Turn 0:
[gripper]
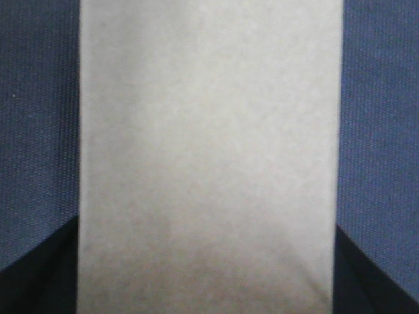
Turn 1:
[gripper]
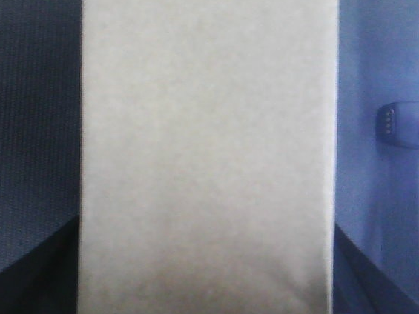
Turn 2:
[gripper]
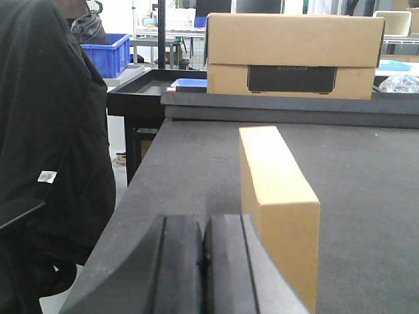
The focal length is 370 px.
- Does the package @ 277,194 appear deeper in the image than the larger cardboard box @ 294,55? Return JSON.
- {"estimate": false}
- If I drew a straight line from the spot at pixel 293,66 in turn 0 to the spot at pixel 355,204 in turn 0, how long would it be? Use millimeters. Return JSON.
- {"estimate_mm": 187}
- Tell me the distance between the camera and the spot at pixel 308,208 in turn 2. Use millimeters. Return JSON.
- {"estimate_mm": 331}
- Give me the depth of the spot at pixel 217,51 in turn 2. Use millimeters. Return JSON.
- {"estimate_mm": 992}
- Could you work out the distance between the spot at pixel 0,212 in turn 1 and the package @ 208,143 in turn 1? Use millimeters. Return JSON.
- {"estimate_mm": 178}
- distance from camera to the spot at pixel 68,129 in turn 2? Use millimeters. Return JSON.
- {"estimate_mm": 916}
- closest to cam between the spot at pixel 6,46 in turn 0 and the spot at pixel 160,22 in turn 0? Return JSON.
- {"estimate": "spot at pixel 160,22 in turn 0"}
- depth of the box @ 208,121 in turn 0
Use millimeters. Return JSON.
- {"estimate_mm": 80}
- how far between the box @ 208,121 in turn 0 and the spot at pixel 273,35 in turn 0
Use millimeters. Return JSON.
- {"estimate_mm": 23}
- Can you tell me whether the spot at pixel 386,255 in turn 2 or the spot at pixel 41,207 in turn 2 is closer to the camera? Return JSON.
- {"estimate": "spot at pixel 386,255 in turn 2"}
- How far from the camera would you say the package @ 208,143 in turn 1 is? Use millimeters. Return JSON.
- {"estimate_mm": 80}
